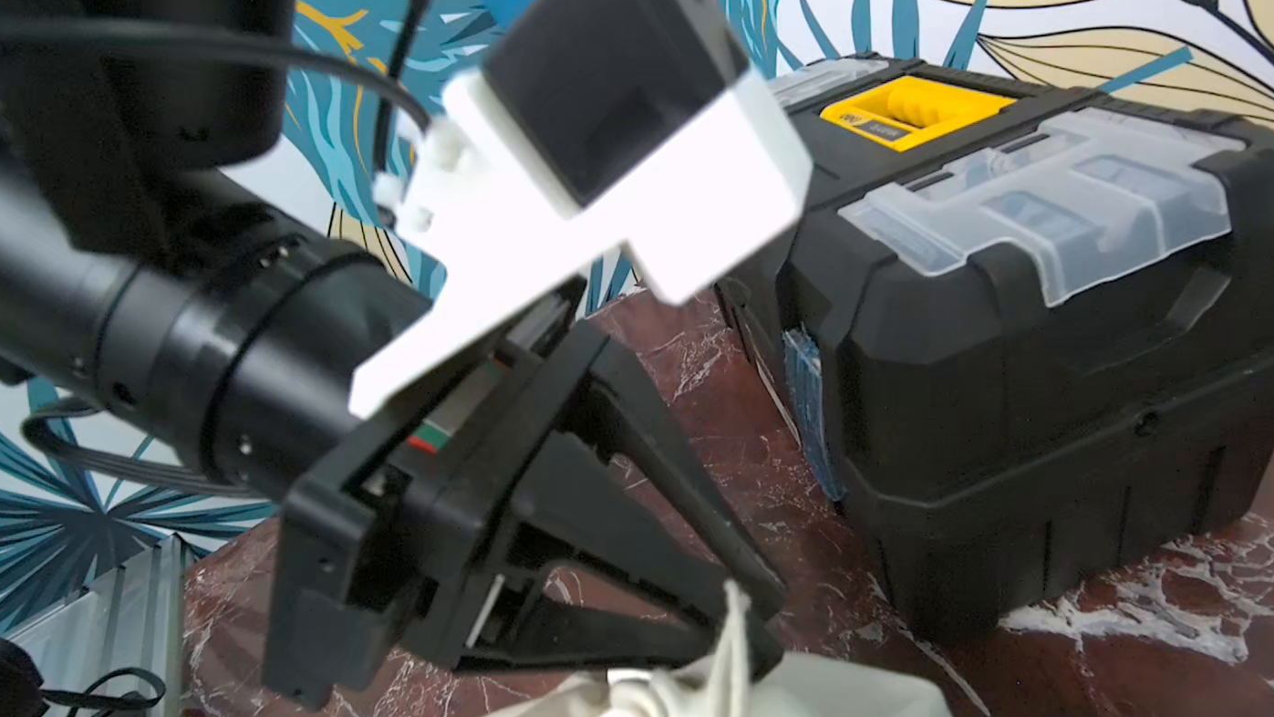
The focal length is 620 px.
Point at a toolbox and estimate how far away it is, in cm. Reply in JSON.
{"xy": [1043, 317], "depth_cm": 21.0}
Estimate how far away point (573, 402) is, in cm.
14.6
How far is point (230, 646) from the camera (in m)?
0.458
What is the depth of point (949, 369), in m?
0.211
